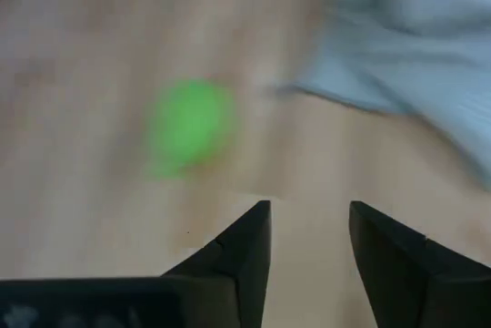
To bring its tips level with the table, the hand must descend 119 millimetres.
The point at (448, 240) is 0 millimetres above the table.
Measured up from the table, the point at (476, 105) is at 23 millimetres.
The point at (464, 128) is 20 millimetres above the table.
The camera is 227 millimetres above the table.
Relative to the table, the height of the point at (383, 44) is 19 millimetres.
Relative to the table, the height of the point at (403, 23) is 32 millimetres.
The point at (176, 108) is 39 millimetres above the table.
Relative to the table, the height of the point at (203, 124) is 28 millimetres.
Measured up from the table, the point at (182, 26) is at 0 millimetres.
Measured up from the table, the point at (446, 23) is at 34 millimetres.
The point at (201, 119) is 30 millimetres above the table.
